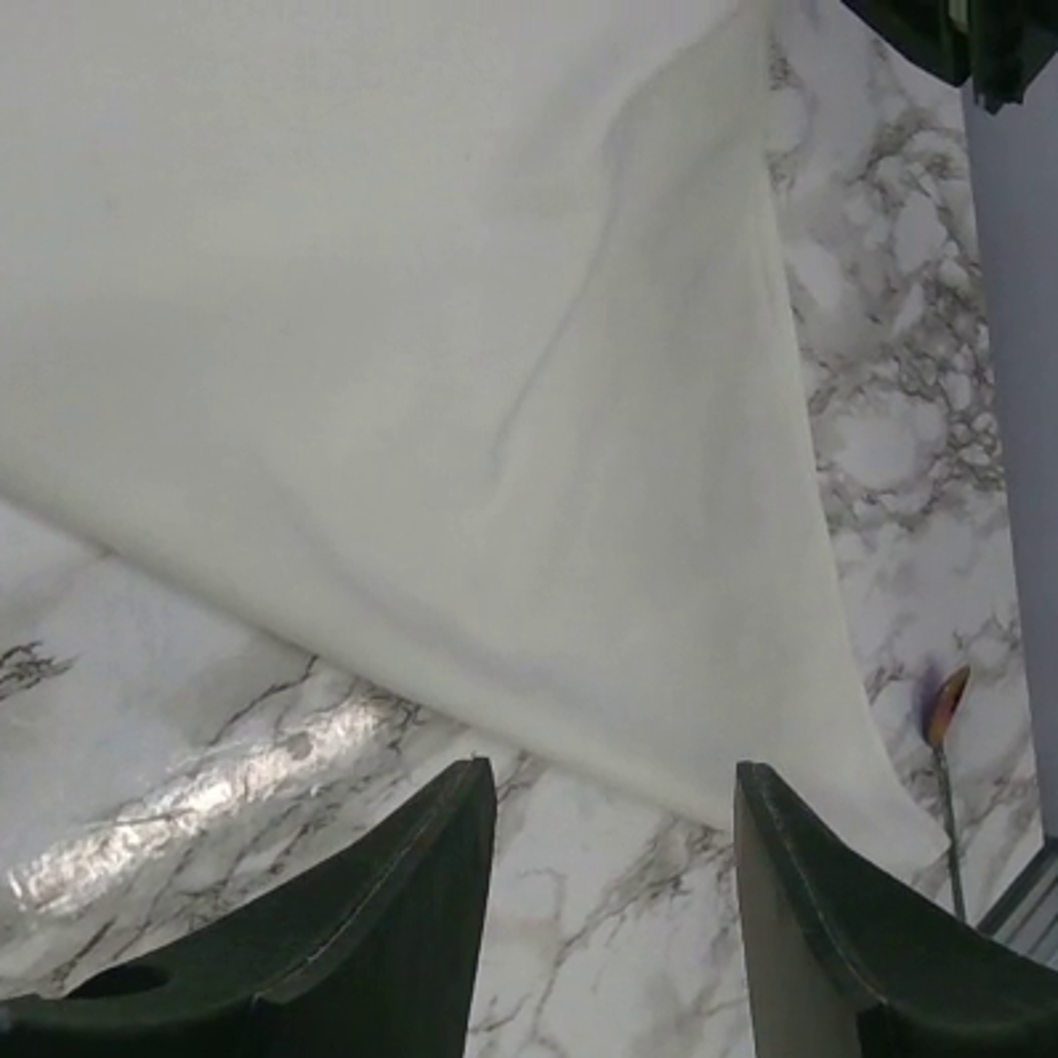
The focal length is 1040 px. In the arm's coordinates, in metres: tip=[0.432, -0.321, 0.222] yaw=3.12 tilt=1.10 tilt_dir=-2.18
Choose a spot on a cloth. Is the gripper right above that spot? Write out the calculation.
Cloth: pixel (373, 317)
Spot straight below the gripper: (102, 699)
Gap right in the picture ~ 0.081 m
Gap up in the picture ~ 0.118 m
Picture right, in the arm's axes = (cos(yaw), sin(yaw)) = (cos(3.12), sin(3.12)) = (-1.000, 0.022)
Picture up, in the arm's axes = (-sin(yaw), cos(yaw)) = (-0.022, -1.000)
Move = gap right * picture right + gap up * picture up = 0.081 * (-1.000, 0.022) + 0.118 * (-0.022, -1.000) = (-0.084, -0.116) m
Target = tip + move = (0.432, -0.321) + (-0.084, -0.116) = (0.348, -0.437) m
Distance to move = sqrt((-0.084)**2 + (-0.116)**2) = 0.143 m
Lined up (within 0.02 m)? 0.143 >= 0.02, so no
